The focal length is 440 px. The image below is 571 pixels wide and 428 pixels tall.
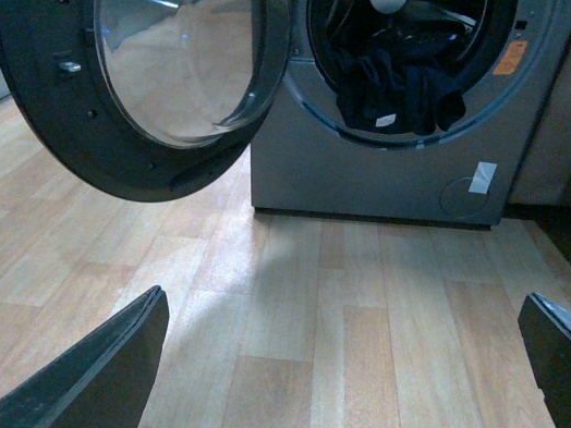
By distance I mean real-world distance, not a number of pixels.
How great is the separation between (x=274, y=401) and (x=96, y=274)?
1.530ft

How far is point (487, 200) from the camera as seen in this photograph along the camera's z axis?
105.5 cm

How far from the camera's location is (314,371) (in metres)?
0.715

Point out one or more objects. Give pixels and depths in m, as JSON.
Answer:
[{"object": "floor", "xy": [364, 316], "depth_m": 0.824}]

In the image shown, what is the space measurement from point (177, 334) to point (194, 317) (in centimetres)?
4.9

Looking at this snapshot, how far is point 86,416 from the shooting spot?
2.79 inches

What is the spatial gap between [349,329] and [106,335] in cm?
75.6

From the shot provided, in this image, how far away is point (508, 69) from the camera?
86.2 cm

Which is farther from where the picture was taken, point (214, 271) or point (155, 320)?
point (214, 271)

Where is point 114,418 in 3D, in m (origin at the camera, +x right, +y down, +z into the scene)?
(-0.032, 0.038, 0.080)

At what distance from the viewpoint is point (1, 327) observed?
76.7 cm

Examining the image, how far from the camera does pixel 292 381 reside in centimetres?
69.7

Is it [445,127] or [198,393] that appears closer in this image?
[198,393]

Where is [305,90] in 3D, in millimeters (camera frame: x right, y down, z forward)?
(44, -265, 942)

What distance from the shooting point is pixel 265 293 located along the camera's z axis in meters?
0.870

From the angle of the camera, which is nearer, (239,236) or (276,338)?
(276,338)

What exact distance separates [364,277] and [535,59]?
1.817ft

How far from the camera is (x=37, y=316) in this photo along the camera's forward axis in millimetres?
792
